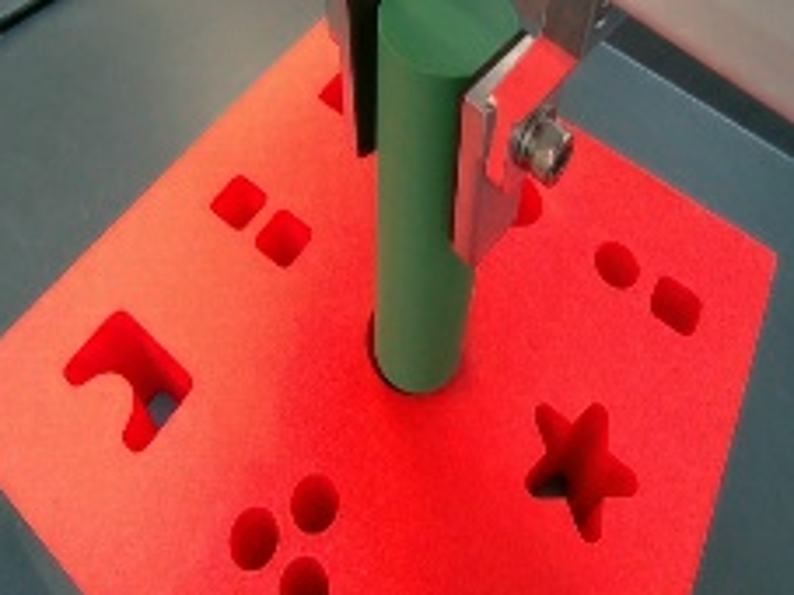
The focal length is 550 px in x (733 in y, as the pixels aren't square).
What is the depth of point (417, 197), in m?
0.135
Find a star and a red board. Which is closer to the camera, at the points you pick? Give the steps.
Star: at (575, 463), depth ~ 21.6 cm
Red board: at (306, 540), depth ~ 16.9 cm
Comparison: 16.9 < 21.6
Closer: red board
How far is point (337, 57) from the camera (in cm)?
27.2
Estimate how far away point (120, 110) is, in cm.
32.0
